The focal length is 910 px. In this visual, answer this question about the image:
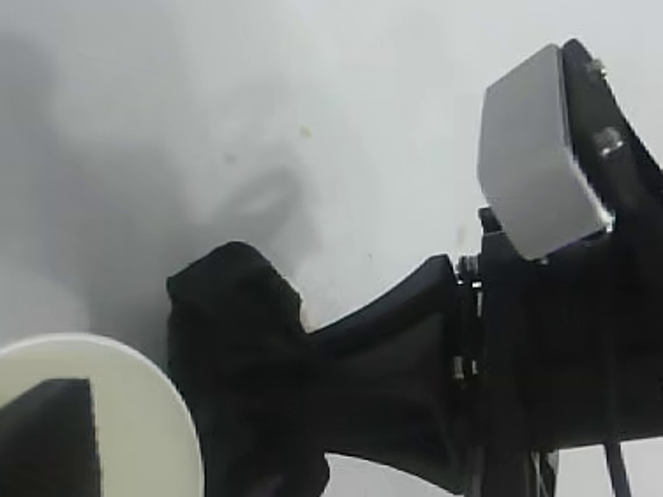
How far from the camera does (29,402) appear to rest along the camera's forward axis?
10.6 cm

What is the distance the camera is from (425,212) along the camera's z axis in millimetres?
408

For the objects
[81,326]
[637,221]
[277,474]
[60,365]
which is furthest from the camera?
[81,326]

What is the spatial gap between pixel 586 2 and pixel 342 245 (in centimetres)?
26.4

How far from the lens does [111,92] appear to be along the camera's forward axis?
305mm

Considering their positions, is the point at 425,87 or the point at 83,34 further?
the point at 425,87

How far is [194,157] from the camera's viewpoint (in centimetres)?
32.5

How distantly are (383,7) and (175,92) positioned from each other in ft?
0.415

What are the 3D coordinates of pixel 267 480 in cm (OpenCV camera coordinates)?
(-1.9, 6.9, 26.4)

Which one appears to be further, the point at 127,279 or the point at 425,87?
the point at 425,87

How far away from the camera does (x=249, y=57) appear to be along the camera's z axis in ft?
1.136

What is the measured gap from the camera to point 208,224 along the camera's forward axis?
32.6cm

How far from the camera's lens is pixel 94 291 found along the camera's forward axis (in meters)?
0.294

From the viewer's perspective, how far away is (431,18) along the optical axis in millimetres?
424

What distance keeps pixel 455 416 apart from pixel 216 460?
0.259 feet

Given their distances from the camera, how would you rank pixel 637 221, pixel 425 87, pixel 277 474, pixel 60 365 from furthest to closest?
pixel 425 87 > pixel 277 474 > pixel 60 365 > pixel 637 221

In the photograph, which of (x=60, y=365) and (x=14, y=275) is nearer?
(x=60, y=365)

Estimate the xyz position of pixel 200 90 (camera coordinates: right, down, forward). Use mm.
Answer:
(-49, -59, 329)

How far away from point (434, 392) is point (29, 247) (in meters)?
0.138

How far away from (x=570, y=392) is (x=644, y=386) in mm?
18

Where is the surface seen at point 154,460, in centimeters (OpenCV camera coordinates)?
(-4.5, 5.3, 22.7)

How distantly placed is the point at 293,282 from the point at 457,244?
4.12 inches

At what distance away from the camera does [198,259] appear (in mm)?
305
